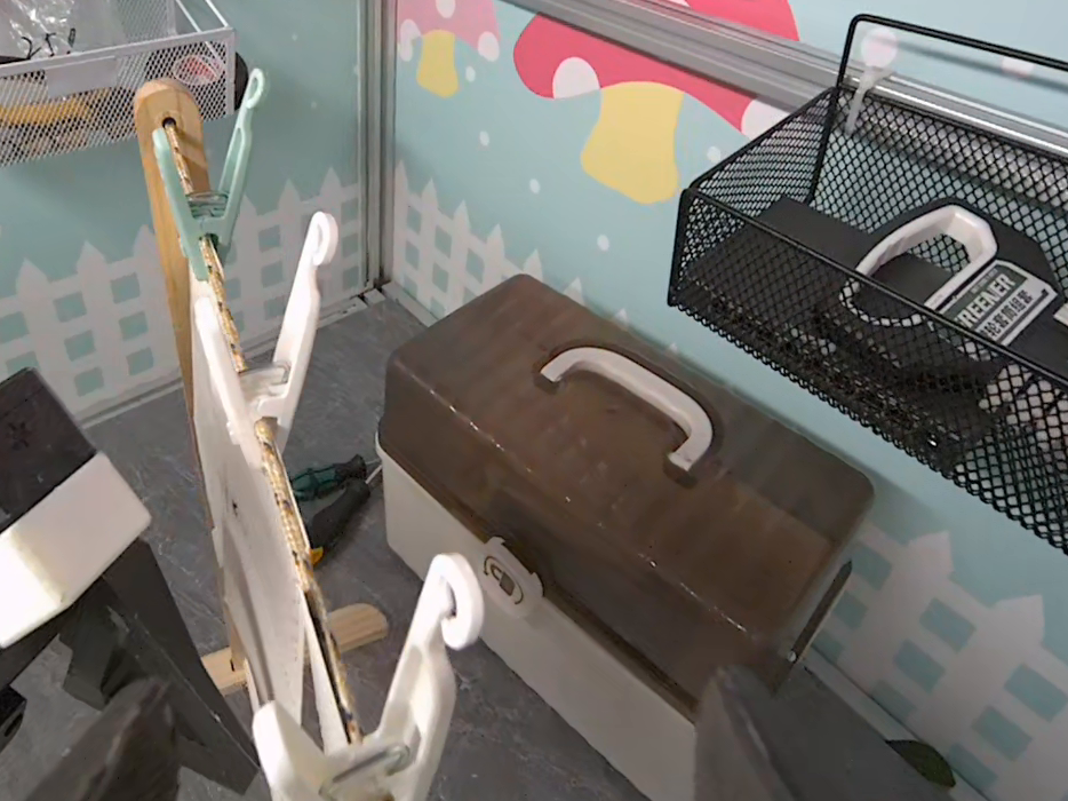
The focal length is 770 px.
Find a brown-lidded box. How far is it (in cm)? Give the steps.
Pixel: (682, 550)
Edges: (396, 352), (819, 620)
Apparent span = sqrt((819 - 396)^2 + (620 - 352)^2) = 501 px
Physical span ≈ 31.8 cm
Depth = focal length * physical span / apparent span = 770 * 31.8 / 501 = 48.9 cm
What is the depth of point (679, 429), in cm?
53.9
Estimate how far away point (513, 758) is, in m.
0.57
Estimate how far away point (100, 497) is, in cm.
18.1
